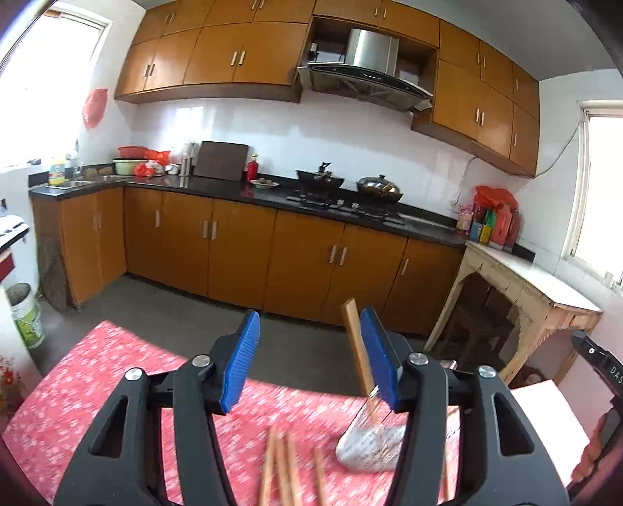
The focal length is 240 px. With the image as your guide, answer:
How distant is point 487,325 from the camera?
3.301ft

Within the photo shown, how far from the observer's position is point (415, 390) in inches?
2.53

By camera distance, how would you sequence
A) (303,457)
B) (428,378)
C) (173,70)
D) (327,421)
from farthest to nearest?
(173,70), (327,421), (303,457), (428,378)

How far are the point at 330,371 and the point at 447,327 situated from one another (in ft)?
2.599

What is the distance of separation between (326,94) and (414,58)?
2.646 ft

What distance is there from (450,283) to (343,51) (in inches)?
73.28

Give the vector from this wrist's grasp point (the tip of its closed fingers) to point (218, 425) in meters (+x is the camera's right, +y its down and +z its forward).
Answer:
(-0.132, 0.213, 0.130)

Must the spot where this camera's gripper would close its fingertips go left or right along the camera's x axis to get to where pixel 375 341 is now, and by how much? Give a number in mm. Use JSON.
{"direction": "right", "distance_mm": 27}

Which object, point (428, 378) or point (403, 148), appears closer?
point (428, 378)

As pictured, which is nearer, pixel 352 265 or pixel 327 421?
pixel 327 421

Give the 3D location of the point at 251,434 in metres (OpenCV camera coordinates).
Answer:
(-0.084, 0.258, 0.261)

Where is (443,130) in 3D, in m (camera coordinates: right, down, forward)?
(0.907, -0.838, 1.302)

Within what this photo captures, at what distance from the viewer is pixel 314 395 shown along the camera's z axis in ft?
1.172

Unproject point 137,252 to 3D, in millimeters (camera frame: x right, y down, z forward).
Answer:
(-1248, -6, 1407)

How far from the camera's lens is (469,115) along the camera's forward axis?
46.43 inches

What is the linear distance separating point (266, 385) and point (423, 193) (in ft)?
6.010

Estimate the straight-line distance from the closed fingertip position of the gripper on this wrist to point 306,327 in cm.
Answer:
144.5

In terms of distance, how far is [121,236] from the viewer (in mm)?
1341

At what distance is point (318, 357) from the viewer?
126.7 centimetres

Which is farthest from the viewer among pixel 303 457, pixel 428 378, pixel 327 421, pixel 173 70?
pixel 173 70

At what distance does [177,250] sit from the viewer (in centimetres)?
137.6

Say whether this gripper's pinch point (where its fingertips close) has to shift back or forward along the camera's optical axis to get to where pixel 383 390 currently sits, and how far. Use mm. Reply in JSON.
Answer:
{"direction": "back", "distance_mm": 54}

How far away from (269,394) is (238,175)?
5.389ft

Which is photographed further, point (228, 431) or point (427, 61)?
point (427, 61)

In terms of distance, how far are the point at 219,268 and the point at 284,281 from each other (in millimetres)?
407

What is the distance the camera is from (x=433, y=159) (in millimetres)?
1643

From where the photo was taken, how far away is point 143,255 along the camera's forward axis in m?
1.414
